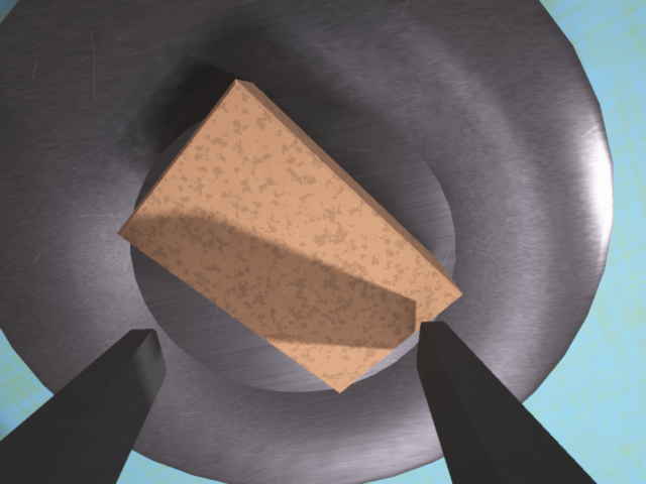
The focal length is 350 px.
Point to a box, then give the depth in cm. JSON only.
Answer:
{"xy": [288, 241], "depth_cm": 9.4}

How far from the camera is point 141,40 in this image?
0.300 feet

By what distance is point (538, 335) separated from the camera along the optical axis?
12.5 centimetres

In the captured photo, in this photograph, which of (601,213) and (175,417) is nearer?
(601,213)

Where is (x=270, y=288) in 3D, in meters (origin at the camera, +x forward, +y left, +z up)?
(0.099, 0.015, -0.013)

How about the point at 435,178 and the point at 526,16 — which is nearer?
the point at 526,16

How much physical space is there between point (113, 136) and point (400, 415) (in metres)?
0.145

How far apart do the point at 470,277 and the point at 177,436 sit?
0.433ft

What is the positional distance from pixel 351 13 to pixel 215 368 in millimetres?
132

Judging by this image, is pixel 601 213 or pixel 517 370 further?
pixel 517 370

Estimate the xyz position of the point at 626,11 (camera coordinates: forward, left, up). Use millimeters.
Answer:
(100, -87, 66)

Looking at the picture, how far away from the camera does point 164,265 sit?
0.096 metres

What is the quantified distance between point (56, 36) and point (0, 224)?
5.9cm

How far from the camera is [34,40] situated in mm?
88

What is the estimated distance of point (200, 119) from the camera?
0.106 metres

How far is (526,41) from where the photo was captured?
0.293 ft

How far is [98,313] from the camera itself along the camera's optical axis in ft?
0.413

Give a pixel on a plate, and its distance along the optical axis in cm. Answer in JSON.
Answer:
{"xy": [392, 112], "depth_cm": 10.5}

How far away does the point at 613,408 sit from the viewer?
159 mm
